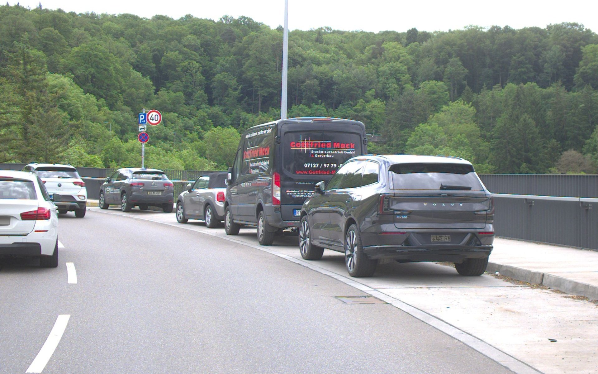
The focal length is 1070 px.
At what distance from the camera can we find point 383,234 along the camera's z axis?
14.3 m

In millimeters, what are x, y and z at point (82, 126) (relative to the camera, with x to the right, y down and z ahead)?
(-13865, -3638, 69042)

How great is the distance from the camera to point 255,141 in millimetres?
22765

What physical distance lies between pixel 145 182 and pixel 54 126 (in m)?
33.9

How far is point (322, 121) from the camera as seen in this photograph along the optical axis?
2071cm

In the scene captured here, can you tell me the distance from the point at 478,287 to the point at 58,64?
57.7 metres

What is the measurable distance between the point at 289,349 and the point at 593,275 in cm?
642

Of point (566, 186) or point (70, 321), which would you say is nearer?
point (70, 321)

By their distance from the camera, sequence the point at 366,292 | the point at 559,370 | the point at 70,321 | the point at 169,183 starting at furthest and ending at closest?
the point at 169,183 > the point at 366,292 > the point at 70,321 > the point at 559,370

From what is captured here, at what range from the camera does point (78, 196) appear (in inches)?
1186

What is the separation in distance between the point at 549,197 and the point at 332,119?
4361 mm

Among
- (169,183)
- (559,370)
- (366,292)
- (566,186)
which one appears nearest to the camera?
(559,370)

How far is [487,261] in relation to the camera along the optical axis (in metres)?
15.2

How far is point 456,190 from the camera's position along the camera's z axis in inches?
563

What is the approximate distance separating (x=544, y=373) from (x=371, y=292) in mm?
5264

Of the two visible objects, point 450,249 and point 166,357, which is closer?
point 166,357

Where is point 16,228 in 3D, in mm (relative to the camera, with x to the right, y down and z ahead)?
(-3789, 601, 14387)

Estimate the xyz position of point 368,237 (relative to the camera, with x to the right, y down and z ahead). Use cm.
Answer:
(99, 74, 1471)

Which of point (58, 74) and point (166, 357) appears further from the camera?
point (58, 74)

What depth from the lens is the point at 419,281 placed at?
14.8 m

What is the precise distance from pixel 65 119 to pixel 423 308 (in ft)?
169

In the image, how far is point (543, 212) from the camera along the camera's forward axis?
67.7 feet

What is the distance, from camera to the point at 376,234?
1438 centimetres
